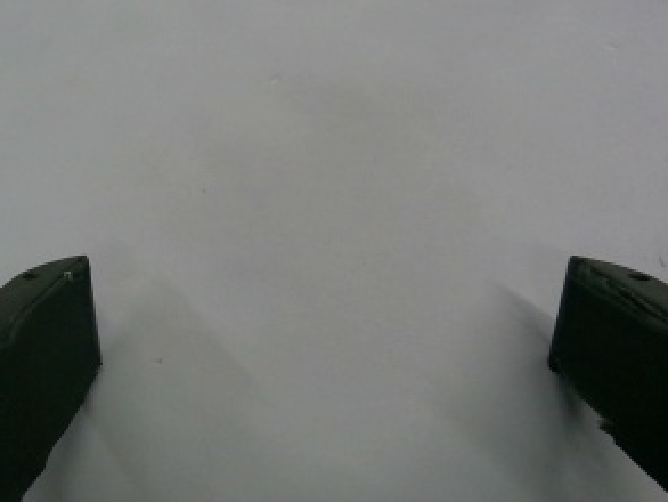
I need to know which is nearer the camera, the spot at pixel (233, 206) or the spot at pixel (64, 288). The spot at pixel (64, 288)
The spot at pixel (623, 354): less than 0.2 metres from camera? Yes
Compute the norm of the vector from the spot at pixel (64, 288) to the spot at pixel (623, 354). 0.082 metres
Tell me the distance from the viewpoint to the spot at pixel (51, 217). 0.106 metres
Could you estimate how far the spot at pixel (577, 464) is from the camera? 0.094 metres
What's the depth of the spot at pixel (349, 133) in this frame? 0.124 metres
